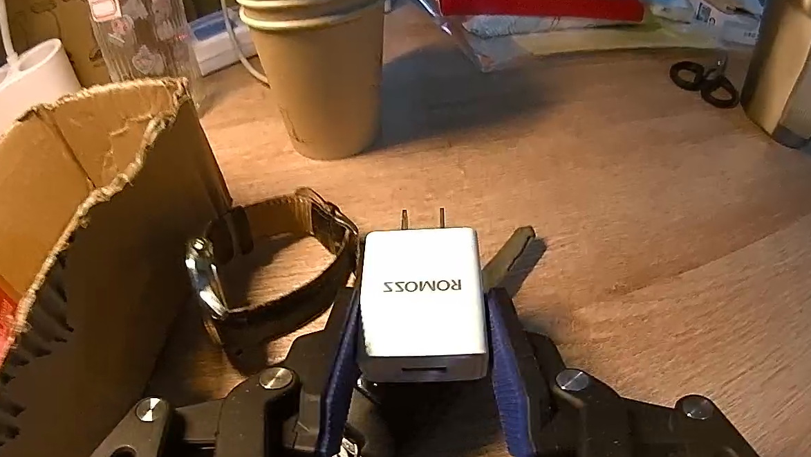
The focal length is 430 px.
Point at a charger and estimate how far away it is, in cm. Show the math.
Pixel: (422, 300)
Endpoints: (360, 298), (482, 293)
Apparent size = √((482 − 360)² + (298 − 293)²) = 122 px
Physical size ≈ 3.3 cm
Distance from the camera = focal length × physical size ÷ apparent size = 430 × 3.3 ÷ 122 = 11.6 cm
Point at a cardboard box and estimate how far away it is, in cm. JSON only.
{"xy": [118, 181], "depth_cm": 10.9}
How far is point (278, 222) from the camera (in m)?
0.174
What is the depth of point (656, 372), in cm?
13.1
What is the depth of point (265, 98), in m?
0.267
